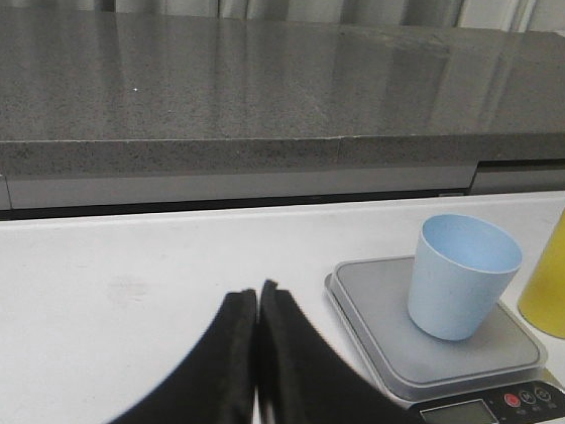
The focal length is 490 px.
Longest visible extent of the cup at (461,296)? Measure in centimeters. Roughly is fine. 10 centimetres or so.
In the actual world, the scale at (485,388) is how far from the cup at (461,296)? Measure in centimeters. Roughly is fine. About 8 centimetres.
